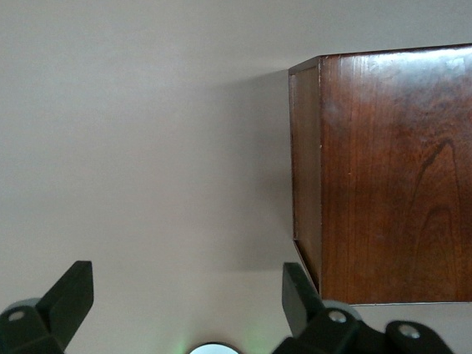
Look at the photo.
To point the jaws dead-on at the wooden box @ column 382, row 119, how much should they move horizontally and vertically in the gripper frame?
0.229 m right, then 0.088 m up
how far forward must the claw go to be level with the wooden box
~0.247 m
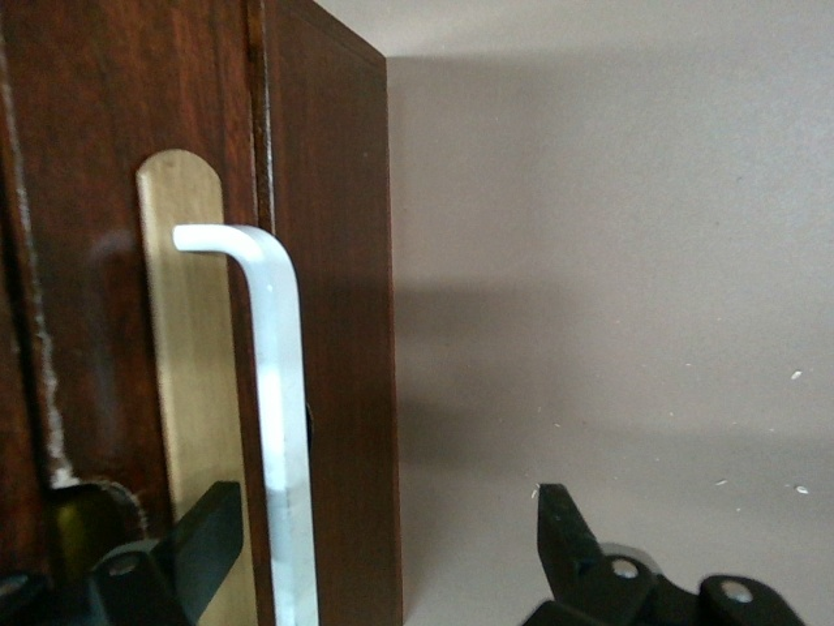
To point the jaws dead-on at the white handle, how much should they move horizontally and vertically in the gripper frame?
0.031 m left, then 0.080 m up
